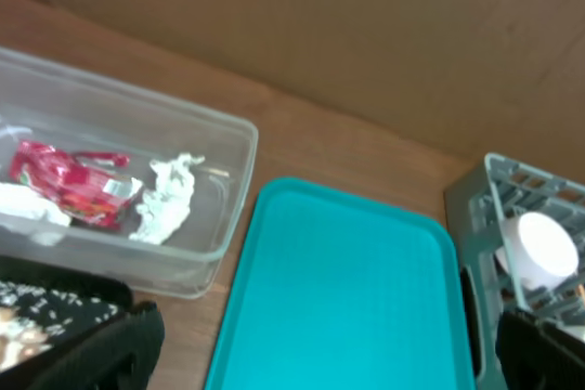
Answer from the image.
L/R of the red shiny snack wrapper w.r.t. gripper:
Left
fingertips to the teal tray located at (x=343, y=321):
351 millimeters
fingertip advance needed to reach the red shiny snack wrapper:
279 millimeters
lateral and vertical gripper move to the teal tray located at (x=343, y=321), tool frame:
14 millimeters right and 251 millimeters down
